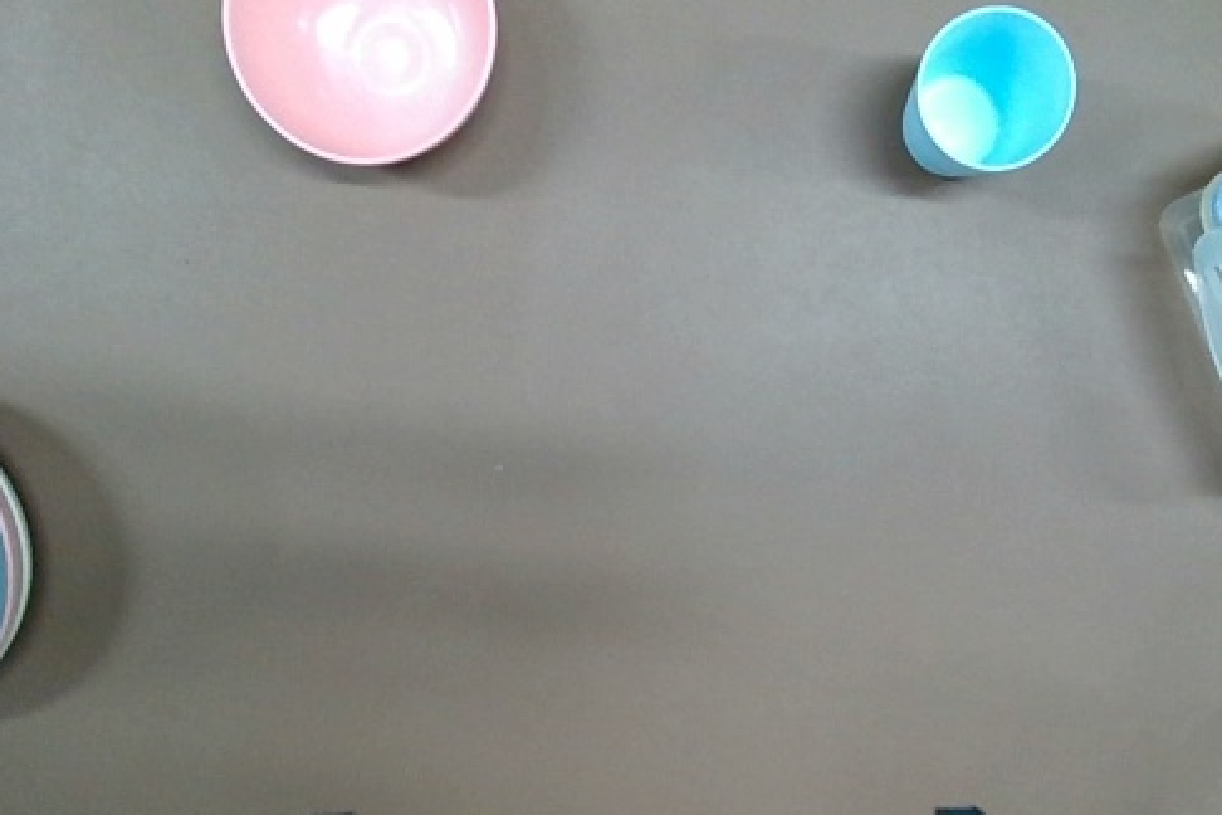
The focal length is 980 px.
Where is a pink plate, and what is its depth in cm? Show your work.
Position in the image: (360, 11)
Endpoints: (225, 22), (496, 22)
Size in pixels = 496 - 225 = 271 px
Real size ≈ 13.4 cm
Depth = focal length * real size / size in pixels = 980 * 13.4 / 271 = 48.5 cm
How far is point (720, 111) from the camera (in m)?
0.54
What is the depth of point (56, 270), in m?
0.54
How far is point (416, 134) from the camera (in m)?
0.51
